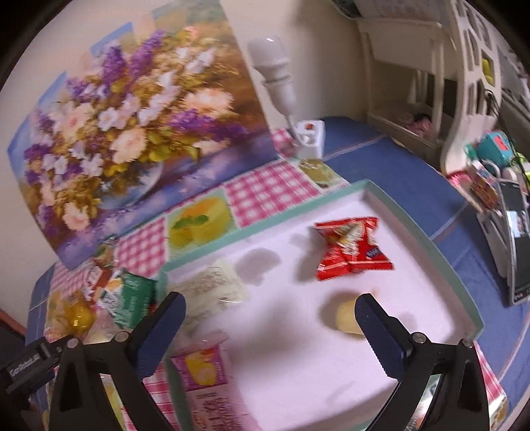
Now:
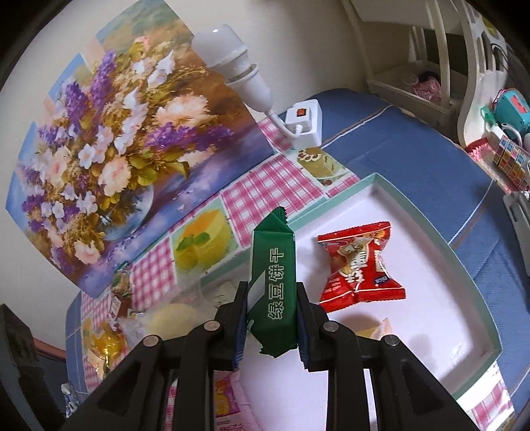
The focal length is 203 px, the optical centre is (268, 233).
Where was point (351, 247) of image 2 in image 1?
[347, 227]
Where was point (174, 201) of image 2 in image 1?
[178, 183]
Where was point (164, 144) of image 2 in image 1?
[185, 127]
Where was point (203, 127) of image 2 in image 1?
[223, 121]
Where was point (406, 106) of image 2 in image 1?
[398, 138]
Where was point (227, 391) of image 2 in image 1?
[215, 359]
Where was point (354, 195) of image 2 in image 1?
[348, 196]
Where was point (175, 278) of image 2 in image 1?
[166, 253]
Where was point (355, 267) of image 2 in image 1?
[351, 239]
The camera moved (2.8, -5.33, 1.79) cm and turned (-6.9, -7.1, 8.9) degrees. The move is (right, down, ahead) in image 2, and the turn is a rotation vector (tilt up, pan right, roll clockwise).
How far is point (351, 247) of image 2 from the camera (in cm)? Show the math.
Same point in image 1: (347, 227)
Lens distortion: small
With the camera's turn undone = (347, 227) rotated by (6.9, 7.1, -8.9) degrees = (375, 186)
Disparity in y = 186 - 247 = -61 px
Pixels from centre = 186 - 233 = -47 px
Depth = (focal length * move down - pixels from centre * move ahead) / disparity = (203 * (-5.33) - (-47) * 1.79) / (-61) = (-1081.99 - (-84.13)) / (-61) = -997.86 / (-61) = 16.4 cm
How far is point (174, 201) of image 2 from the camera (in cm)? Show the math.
Same point in image 1: (178, 183)
Lens distortion: too large to triangulate
Estimated depth ~ 32.5 cm
